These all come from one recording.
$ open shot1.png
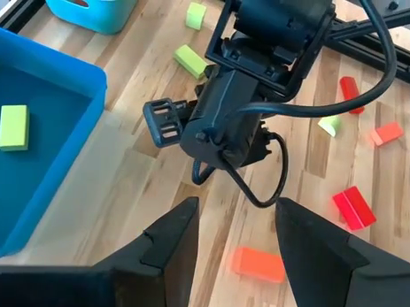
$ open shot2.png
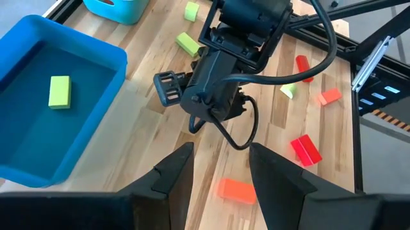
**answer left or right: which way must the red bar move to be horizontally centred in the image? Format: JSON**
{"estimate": "left"}

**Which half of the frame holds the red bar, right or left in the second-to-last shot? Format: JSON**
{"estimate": "right"}

